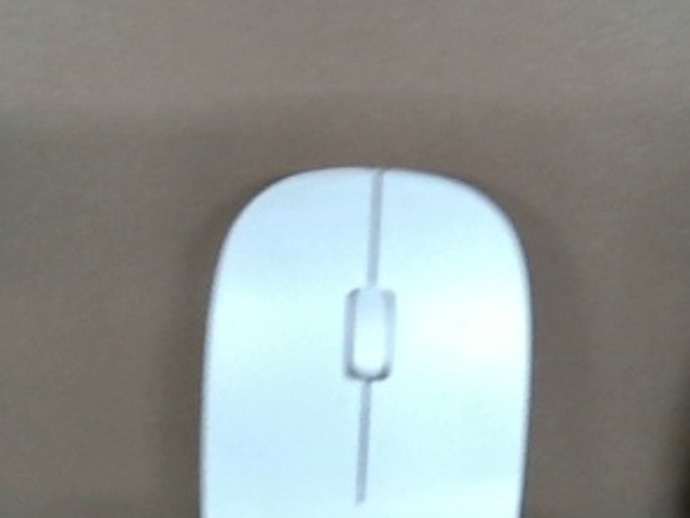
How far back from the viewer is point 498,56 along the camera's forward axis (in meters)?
0.161

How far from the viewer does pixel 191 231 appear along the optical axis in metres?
0.171

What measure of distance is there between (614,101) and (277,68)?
60 mm

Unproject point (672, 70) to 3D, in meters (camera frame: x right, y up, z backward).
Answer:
(0.058, 0.033, -0.160)

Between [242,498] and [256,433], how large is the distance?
0.013m

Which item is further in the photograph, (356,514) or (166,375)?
(166,375)

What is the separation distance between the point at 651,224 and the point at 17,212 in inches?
4.67

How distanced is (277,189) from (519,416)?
5.7cm

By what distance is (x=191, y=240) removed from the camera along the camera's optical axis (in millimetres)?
171

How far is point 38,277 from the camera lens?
0.572ft

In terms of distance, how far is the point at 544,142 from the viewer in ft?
0.537

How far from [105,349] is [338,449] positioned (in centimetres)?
5.3

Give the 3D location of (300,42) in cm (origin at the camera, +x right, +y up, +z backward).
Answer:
(-0.8, 3.8, -16.2)

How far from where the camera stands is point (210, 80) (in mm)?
165

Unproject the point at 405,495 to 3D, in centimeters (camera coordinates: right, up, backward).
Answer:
(1.1, -4.2, -15.5)

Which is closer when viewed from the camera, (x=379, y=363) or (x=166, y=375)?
(x=379, y=363)

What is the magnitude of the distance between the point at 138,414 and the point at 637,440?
0.326 ft

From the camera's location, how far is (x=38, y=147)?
0.169 meters

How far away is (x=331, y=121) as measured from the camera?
16.5 cm

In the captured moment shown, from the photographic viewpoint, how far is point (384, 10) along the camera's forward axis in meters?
0.161

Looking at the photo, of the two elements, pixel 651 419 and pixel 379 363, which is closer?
pixel 379 363
